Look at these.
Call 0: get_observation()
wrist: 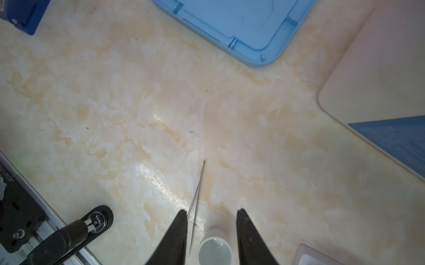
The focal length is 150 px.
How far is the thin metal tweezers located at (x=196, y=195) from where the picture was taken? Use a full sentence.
The thin metal tweezers located at (x=196, y=195) are at a depth of 22.6 centimeters.
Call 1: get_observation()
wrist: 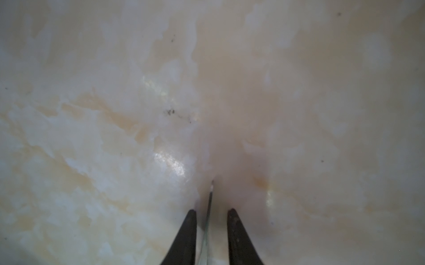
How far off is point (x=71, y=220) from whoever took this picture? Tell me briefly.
The camera is separated from point (x=71, y=220) by 10.9 centimeters.
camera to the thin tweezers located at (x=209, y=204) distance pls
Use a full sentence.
Relative to the camera, the thin tweezers located at (x=209, y=204) sit at a depth of 9.7 centimeters.
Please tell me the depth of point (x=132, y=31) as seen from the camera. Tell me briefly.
The distance from the camera to point (x=132, y=31) is 8.3 centimeters.
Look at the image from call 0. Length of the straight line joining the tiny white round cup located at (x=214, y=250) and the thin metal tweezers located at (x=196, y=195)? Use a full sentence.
From the tiny white round cup located at (x=214, y=250) to the thin metal tweezers located at (x=196, y=195) it is 7.5 centimeters.
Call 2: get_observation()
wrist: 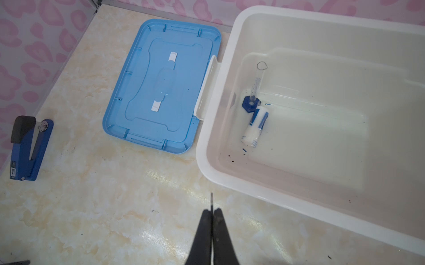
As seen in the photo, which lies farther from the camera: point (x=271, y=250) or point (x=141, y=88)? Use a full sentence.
Depth comparison of point (x=271, y=250) and point (x=141, y=88): the farther is point (x=141, y=88).
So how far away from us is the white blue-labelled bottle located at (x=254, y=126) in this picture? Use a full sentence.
Looking through the camera, the white blue-labelled bottle located at (x=254, y=126) is about 31.6 centimeters away.
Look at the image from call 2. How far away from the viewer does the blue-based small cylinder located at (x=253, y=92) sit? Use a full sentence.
The camera depth at the blue-based small cylinder located at (x=253, y=92) is 31.2 centimeters.
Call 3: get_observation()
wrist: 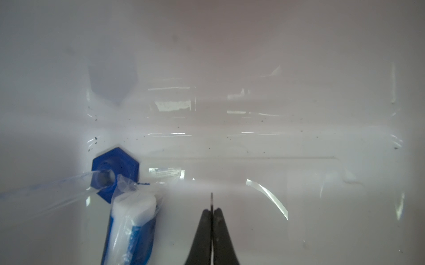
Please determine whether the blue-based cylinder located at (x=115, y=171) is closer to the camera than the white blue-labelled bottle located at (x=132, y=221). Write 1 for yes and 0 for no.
0
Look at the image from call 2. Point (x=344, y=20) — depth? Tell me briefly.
The z-distance from the camera to point (x=344, y=20) is 19.4 centimeters.
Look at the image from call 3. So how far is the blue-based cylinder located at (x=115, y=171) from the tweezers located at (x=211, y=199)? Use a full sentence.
As the crow flies, the blue-based cylinder located at (x=115, y=171) to the tweezers located at (x=211, y=199) is 8.3 centimeters.
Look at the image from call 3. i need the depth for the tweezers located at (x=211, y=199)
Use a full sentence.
Looking through the camera, the tweezers located at (x=211, y=199) are about 12.8 centimeters away.
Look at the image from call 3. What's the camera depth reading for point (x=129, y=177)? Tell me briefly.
Looking through the camera, point (x=129, y=177) is about 12.4 centimeters away.
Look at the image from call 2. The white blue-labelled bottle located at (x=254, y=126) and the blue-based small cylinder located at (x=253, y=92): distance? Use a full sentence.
From the white blue-labelled bottle located at (x=254, y=126) to the blue-based small cylinder located at (x=253, y=92) it is 6.7 centimeters.
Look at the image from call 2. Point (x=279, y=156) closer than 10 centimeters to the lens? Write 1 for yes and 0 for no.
0
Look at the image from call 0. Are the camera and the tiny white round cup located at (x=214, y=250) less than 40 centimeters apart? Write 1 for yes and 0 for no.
1
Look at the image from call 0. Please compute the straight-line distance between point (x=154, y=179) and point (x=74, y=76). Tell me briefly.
As the crow flies, point (x=154, y=179) to point (x=74, y=76) is 21.5 centimeters.
